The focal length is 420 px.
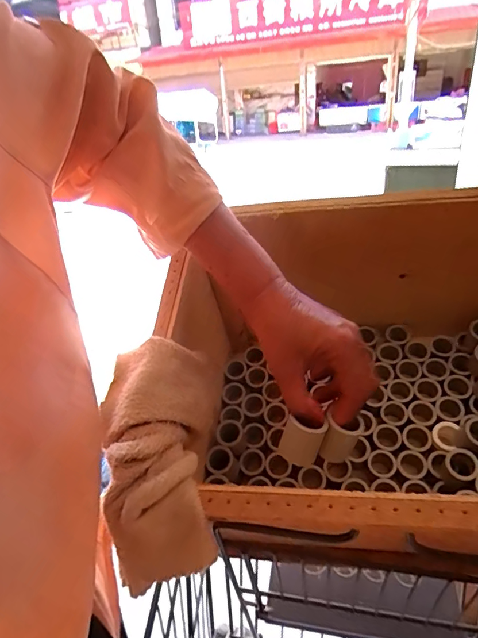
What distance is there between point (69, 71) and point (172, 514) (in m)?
0.300

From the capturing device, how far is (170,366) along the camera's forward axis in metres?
0.360

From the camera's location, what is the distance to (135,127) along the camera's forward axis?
0.328 meters

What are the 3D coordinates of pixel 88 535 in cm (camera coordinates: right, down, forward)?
(-8.8, 12.8, 24.9)

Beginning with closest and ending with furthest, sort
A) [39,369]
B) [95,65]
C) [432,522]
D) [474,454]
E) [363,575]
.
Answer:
1. [39,369]
2. [432,522]
3. [95,65]
4. [474,454]
5. [363,575]

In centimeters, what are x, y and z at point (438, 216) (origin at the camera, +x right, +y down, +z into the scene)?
(20.1, -10.4, 42.8)

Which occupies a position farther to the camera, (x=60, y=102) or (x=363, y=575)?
(x=363, y=575)

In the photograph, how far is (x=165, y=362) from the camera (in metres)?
0.360

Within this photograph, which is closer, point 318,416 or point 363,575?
point 318,416

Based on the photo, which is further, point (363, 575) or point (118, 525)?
point (363, 575)

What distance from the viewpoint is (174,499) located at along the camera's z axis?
0.285 meters

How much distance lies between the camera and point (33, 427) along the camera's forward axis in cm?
22.5

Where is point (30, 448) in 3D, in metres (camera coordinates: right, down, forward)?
(-0.109, 0.068, 0.222)

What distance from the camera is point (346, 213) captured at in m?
0.449

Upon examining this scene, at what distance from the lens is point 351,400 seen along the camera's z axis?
34.3 cm

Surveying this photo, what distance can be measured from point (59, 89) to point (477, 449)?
497 millimetres

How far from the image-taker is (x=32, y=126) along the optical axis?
0.253m

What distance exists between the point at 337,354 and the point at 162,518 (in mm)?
168

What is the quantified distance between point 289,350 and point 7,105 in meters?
0.238

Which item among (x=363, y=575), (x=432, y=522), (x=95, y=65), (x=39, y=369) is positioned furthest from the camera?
(x=363, y=575)

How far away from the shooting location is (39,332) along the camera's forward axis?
236 millimetres

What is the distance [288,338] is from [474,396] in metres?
0.321

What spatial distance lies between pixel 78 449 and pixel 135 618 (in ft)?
0.807
